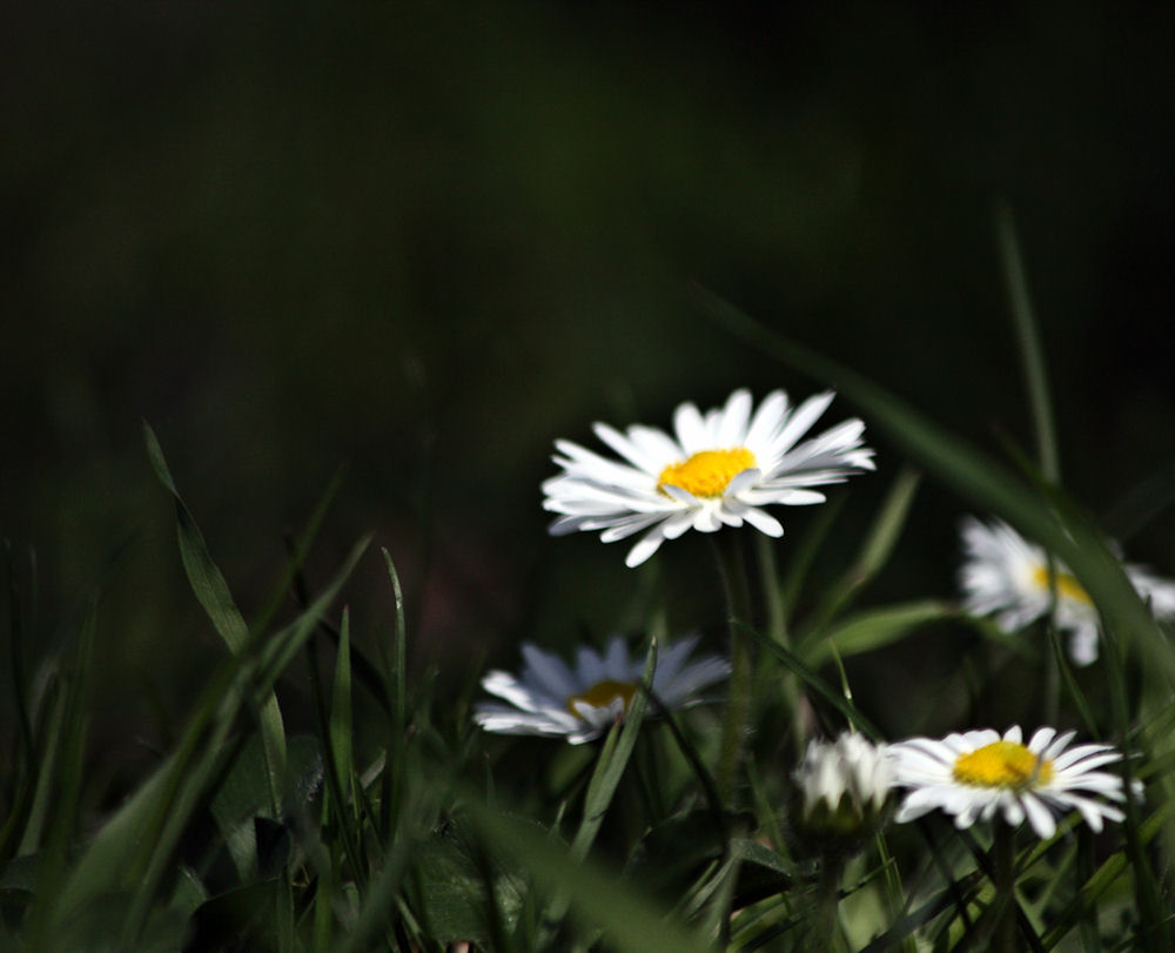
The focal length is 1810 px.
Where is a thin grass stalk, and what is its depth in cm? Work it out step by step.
Pixel: (1028, 342)
Endpoints: (1002, 201), (1054, 481)
Size in the image = √((1054 - 1002)² + (481 - 201)²) = 285 px
True size ≈ 2.5 cm
Distance from the camera = focal length · true size / size in the image = 1810 · 2.5 / 285 = 15.9 cm
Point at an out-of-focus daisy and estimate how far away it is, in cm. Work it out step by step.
Pixel: (703, 472)
Endpoints: (543, 505), (860, 437)
Size in the image = √((860 - 543)² + (505 - 437)²) = 324 px
True size ≈ 2.8 cm
Distance from the camera = focal length · true size / size in the image = 1810 · 2.8 / 324 = 15.6 cm
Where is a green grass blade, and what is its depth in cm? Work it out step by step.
Pixel: (221, 611)
Endpoints: (147, 424), (277, 816)
Size in the image = √((277 - 147)² + (816 - 424)²) = 413 px
True size ≈ 3.2 cm
Distance from the camera = focal length · true size / size in the image = 1810 · 3.2 / 413 = 14.0 cm
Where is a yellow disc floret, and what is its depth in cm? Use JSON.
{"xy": [1002, 766], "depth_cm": 12.8}
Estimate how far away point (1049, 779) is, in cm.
12.9
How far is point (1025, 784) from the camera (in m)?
0.13
